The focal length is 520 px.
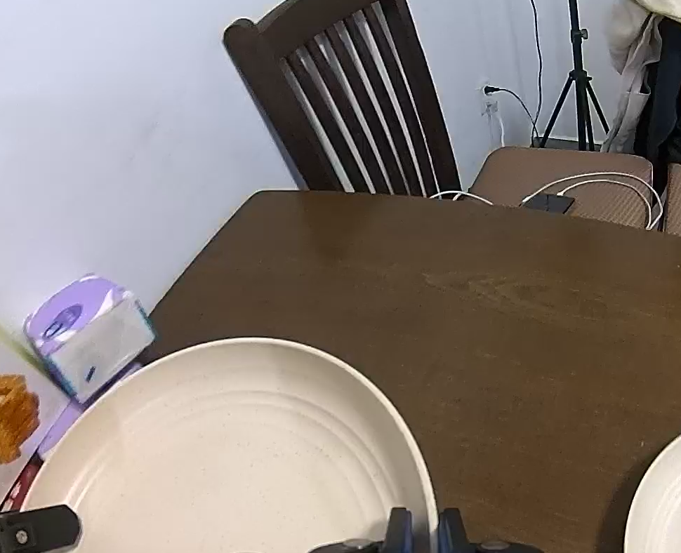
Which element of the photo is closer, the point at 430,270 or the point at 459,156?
the point at 430,270

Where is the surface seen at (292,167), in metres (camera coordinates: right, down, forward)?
(-0.079, -0.176, 0.824)

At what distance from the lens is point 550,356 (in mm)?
391

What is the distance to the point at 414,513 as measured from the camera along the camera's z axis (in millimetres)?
139

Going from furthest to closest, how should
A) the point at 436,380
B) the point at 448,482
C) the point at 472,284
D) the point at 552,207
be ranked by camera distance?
the point at 552,207, the point at 472,284, the point at 436,380, the point at 448,482

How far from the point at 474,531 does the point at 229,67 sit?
64.6cm

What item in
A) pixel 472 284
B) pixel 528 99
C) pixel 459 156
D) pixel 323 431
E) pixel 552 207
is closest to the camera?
pixel 323 431

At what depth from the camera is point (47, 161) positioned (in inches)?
19.34

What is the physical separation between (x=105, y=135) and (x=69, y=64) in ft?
0.33

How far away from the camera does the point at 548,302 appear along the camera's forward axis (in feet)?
1.42

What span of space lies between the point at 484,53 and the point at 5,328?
1326 mm

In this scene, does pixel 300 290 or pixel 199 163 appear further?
pixel 199 163

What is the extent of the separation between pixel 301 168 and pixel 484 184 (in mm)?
427

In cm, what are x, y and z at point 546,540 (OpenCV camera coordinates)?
(13.2, 16.8, 28.7)

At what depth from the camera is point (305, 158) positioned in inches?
31.59

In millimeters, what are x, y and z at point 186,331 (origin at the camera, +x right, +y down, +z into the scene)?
(-175, 56, 571)

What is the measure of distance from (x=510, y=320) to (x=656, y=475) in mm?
191

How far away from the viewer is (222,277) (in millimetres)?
621

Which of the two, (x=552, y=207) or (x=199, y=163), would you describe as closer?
(x=199, y=163)

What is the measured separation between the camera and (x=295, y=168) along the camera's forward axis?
2.735 feet

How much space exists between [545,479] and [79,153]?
1.828 ft

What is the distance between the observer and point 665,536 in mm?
249

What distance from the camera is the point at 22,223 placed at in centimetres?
47.7
